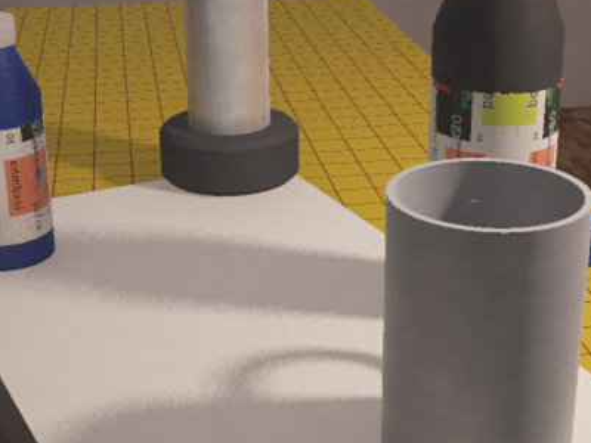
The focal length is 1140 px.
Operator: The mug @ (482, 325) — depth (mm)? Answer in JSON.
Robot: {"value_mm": 391}
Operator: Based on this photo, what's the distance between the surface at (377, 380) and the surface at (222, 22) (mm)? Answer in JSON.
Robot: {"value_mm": 272}
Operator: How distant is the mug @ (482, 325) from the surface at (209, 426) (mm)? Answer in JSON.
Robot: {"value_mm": 134}
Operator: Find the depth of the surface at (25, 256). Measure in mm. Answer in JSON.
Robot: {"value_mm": 609}
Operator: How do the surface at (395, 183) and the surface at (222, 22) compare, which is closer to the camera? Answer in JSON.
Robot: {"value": "surface at (395, 183)"}
